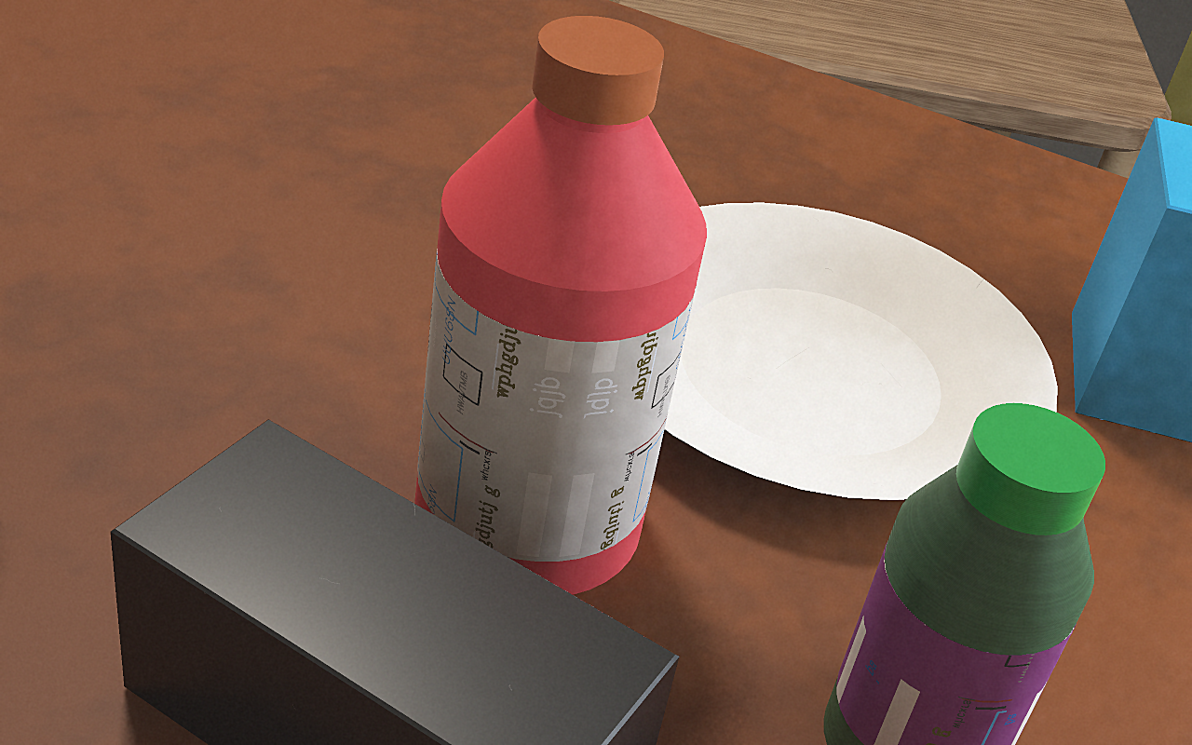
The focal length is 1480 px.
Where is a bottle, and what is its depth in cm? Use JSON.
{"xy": [561, 313], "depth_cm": 35.6}
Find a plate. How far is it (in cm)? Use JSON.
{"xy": [844, 353], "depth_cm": 52.4}
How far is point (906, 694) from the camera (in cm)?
35.7
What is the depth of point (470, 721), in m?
0.312
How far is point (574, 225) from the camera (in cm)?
35.1
